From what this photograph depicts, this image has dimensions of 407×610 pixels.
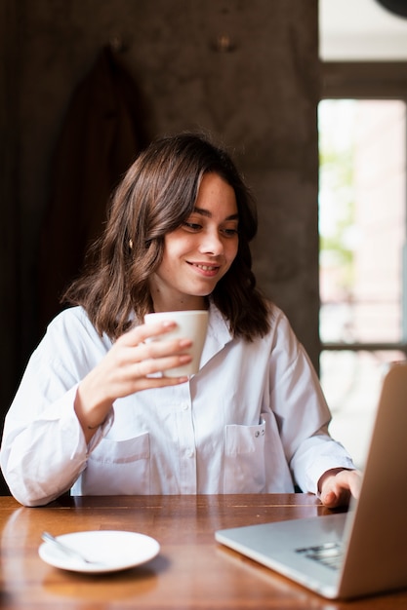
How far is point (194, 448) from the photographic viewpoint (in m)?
1.57

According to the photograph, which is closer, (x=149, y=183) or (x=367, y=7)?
(x=149, y=183)

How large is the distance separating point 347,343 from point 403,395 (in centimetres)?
384

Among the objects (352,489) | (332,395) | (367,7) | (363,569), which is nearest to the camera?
(363,569)

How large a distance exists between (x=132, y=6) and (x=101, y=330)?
1831 millimetres

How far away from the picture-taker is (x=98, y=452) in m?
1.54

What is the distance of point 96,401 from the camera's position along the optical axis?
1198mm

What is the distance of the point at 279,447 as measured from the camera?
1.67 metres

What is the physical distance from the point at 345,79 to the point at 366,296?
153cm

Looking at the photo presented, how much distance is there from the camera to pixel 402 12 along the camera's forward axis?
397 cm

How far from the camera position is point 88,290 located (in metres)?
1.76

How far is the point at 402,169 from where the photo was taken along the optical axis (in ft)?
16.4

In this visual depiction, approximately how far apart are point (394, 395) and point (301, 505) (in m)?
0.58

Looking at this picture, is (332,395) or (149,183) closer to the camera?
(149,183)

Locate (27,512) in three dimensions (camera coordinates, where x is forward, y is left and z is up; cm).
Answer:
(126, 30, -35)

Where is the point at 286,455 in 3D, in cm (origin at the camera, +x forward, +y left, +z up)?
(170, -19, -34)

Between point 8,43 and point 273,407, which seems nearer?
point 273,407

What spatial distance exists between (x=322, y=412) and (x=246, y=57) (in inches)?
71.2

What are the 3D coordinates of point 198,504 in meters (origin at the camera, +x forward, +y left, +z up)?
(1.27, 0.01, -0.34)

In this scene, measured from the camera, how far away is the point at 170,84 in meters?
2.99

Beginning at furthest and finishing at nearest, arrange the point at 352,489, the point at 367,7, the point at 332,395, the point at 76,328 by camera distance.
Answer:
the point at 332,395
the point at 367,7
the point at 76,328
the point at 352,489

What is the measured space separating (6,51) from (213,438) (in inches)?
72.3

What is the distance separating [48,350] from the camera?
158cm
